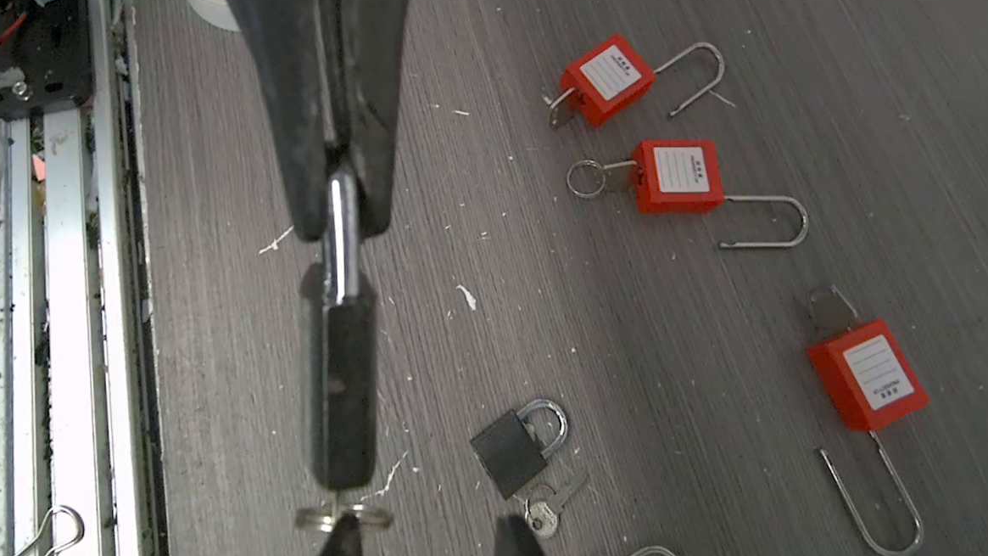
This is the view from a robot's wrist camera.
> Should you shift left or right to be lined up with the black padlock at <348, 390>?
left
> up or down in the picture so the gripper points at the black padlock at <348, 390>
up
